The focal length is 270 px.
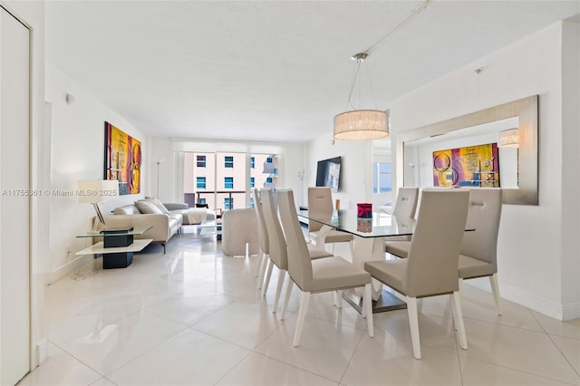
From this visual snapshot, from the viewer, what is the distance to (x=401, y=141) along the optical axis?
13.3 ft

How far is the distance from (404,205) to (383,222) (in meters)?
0.98

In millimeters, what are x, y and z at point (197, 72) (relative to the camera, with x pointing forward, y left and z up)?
(3164, 1086, 1414)

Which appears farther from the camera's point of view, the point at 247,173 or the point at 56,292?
the point at 247,173

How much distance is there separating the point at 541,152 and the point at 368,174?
118 inches

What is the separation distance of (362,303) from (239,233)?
7.49 feet

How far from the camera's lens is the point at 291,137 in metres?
7.46

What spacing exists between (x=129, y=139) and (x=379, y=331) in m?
5.72

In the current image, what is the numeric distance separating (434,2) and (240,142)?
21.1 ft

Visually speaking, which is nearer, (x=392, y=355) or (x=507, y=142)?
(x=392, y=355)

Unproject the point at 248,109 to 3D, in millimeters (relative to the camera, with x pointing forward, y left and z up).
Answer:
(4727, 720, 1464)

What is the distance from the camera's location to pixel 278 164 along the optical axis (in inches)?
336

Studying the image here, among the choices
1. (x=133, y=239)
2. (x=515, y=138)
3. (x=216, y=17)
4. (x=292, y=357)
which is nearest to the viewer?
(x=292, y=357)

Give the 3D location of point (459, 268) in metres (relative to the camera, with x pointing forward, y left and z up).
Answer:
(2.06, -1.29, -0.58)

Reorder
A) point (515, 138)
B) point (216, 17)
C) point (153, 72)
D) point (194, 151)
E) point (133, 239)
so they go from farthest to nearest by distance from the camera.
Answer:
point (194, 151), point (133, 239), point (153, 72), point (515, 138), point (216, 17)

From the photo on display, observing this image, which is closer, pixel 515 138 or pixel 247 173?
pixel 515 138

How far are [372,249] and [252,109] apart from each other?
3414mm

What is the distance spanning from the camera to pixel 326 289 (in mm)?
1824

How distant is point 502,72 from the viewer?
8.73ft

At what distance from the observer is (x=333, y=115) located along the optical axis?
5176 mm

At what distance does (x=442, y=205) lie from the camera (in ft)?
5.24

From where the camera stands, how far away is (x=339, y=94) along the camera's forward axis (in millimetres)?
3971

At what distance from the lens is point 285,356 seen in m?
1.68
